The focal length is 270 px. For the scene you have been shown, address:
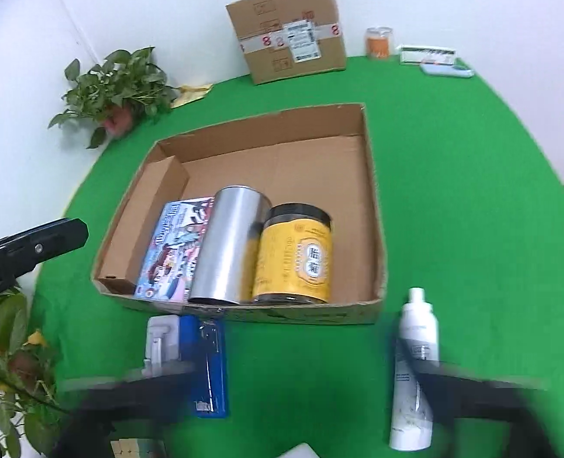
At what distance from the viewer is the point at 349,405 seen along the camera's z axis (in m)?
0.252

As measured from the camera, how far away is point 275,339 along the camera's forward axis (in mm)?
324

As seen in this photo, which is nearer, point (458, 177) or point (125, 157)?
point (458, 177)

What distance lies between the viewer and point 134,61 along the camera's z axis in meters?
0.779

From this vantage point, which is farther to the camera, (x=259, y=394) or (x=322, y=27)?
(x=322, y=27)

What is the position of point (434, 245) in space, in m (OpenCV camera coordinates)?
(0.216, 0.022, 0.333)

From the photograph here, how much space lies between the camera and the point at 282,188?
0.470m

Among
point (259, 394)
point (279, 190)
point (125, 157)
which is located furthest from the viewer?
point (125, 157)

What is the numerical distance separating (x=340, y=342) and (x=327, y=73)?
77.4 centimetres

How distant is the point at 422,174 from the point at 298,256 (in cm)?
28.3

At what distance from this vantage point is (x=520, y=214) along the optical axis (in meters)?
0.309

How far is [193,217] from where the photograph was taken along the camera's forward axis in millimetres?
448

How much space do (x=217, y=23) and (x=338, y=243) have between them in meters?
0.924

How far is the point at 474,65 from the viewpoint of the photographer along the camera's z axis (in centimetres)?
67.5

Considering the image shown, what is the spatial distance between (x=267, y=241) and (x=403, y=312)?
18.8 cm

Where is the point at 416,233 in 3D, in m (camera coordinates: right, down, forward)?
(0.195, 0.005, 0.352)

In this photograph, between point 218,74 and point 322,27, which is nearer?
point 322,27

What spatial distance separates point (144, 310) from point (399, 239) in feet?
1.399

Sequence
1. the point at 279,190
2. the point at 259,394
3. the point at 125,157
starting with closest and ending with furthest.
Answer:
the point at 259,394 → the point at 279,190 → the point at 125,157

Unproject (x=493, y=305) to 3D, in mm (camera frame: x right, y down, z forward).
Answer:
(278, 99, 257)

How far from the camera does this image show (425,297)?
0.966 feet

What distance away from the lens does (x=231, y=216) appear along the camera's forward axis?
1.173ft

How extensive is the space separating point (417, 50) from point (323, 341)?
0.890 meters
